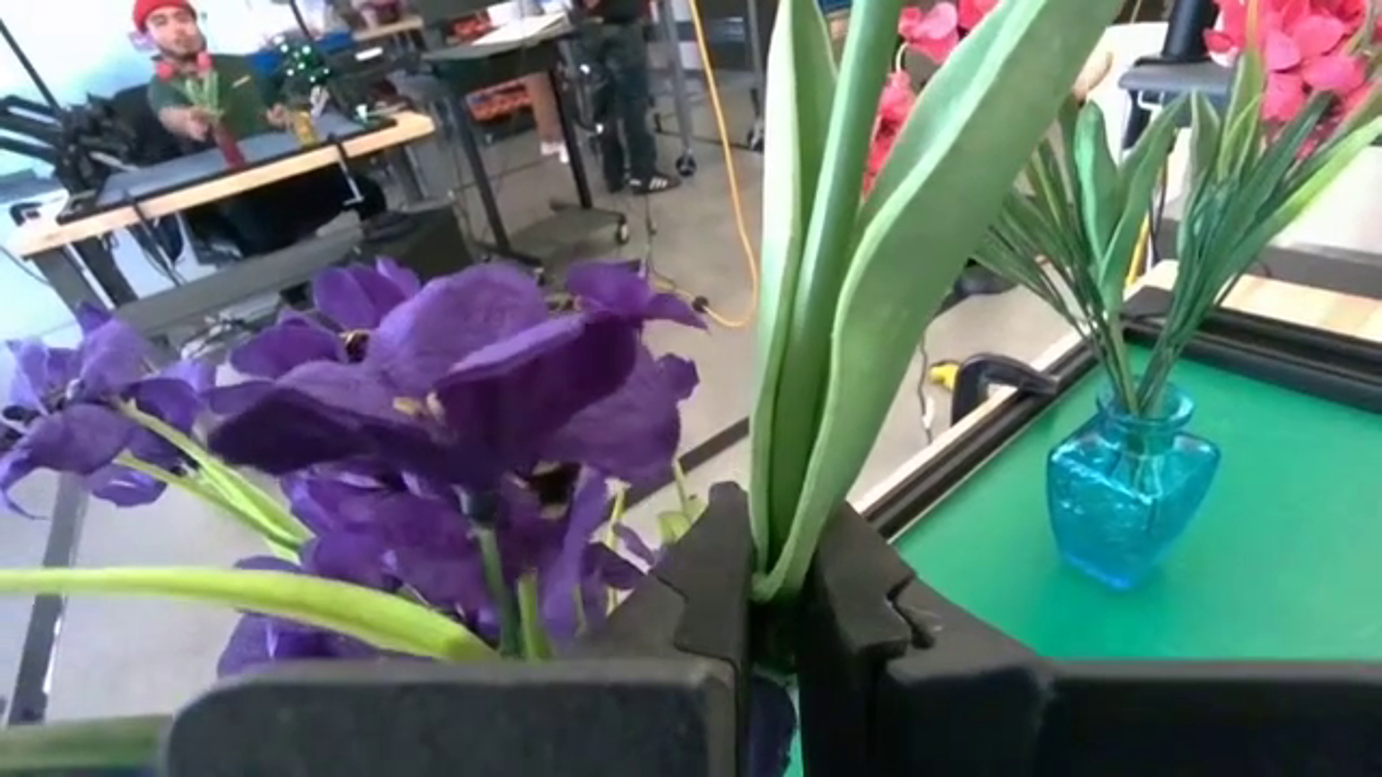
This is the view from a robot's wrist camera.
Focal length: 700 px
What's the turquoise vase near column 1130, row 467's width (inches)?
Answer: About 3.2 in.
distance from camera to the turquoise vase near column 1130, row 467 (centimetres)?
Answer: About 38.1 cm.
